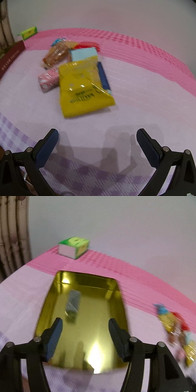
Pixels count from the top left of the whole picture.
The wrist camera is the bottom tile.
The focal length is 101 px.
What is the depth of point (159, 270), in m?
0.436
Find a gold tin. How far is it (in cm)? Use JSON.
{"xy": [121, 303], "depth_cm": 23.2}
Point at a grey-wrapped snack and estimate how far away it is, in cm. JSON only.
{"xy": [73, 304], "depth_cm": 21.9}
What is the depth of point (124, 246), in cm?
44.8
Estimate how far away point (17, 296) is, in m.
0.246
